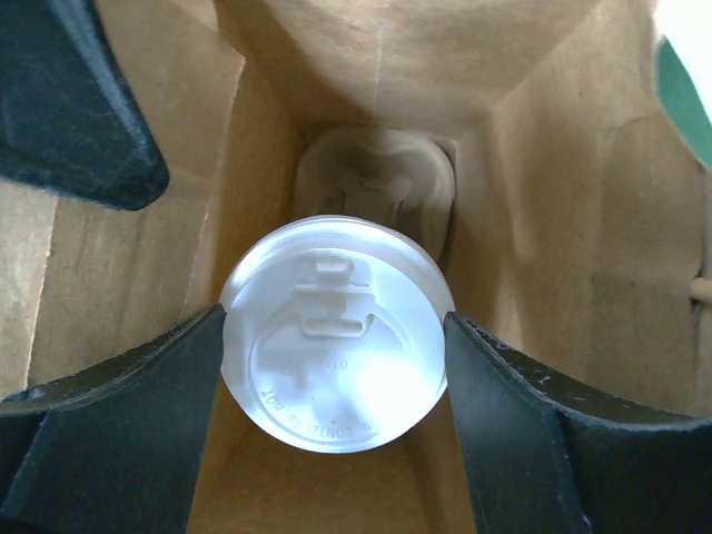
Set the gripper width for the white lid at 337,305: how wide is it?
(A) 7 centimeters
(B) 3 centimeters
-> A
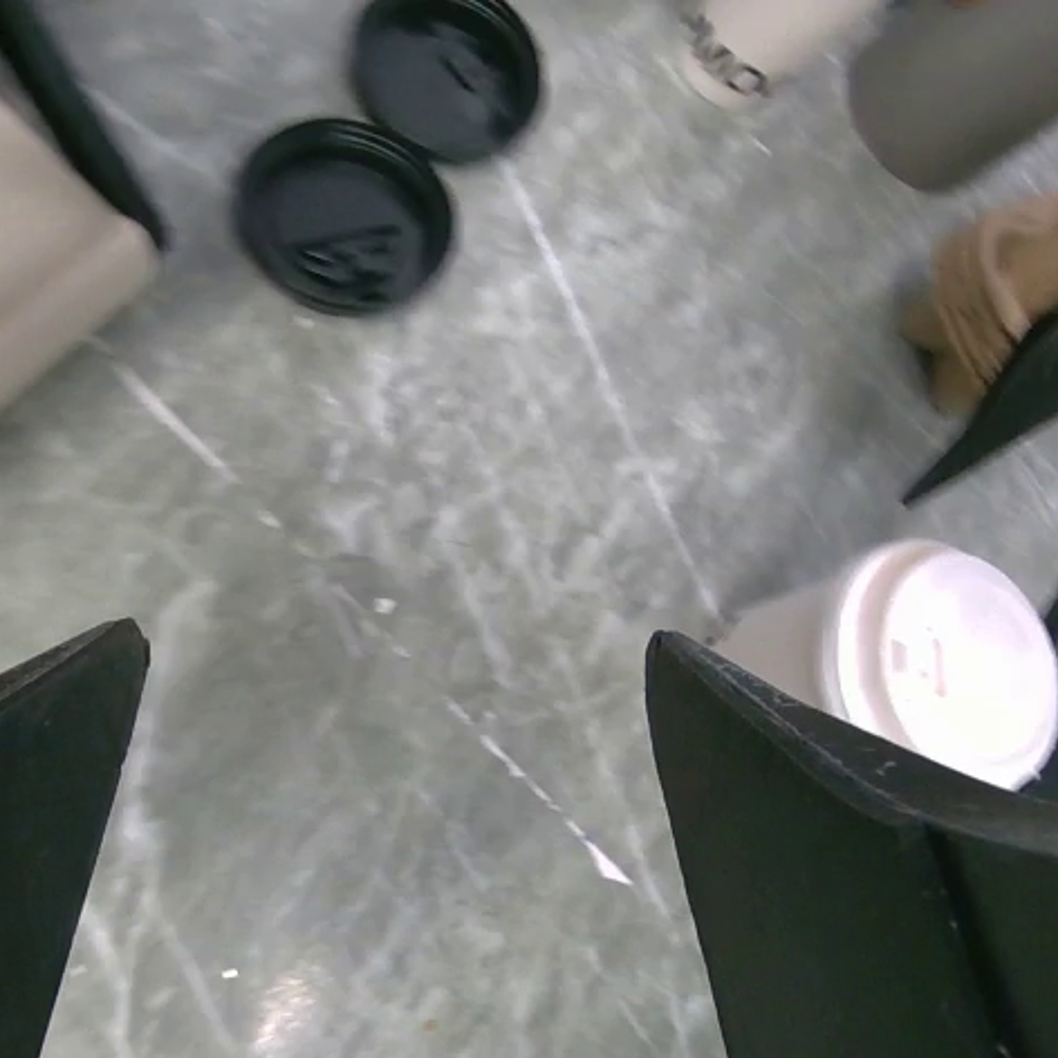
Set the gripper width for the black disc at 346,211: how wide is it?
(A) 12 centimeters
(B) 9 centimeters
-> B
